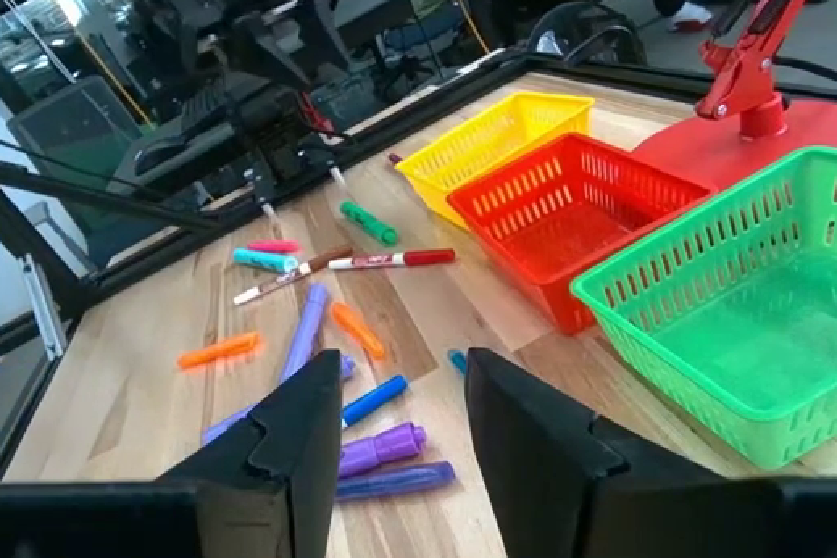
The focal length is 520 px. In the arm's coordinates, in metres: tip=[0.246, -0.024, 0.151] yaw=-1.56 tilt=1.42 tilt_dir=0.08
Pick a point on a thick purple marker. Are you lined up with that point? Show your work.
Thick purple marker: pixel (394, 445)
Where the gripper would land if lowered straight down: below the image
Offset right in the image: about -0.063 m
Offset up in the image: about 0.121 m
Image right, in the arm's axes = (cos(yaw), sin(yaw)) = (cos(-1.56), sin(-1.56)) = (0.011, -1.000)
Image up, in the arm's axes = (-sin(yaw), cos(yaw)) = (1.000, 0.011)
Move = offset right * image right + offset up * image up = -0.063 * (0.011, -1.000) + 0.121 * (1.000, 0.011) = (0.120, 0.064) m
New position = tip + move = (0.246, -0.024) + (0.120, 0.064) = (0.366, 0.040) m
Length of the move = sqrt(0.120^2 + 0.064^2) = 0.136 m
Lined up (within 0.02 m)? 0.136 >= 0.02, so no
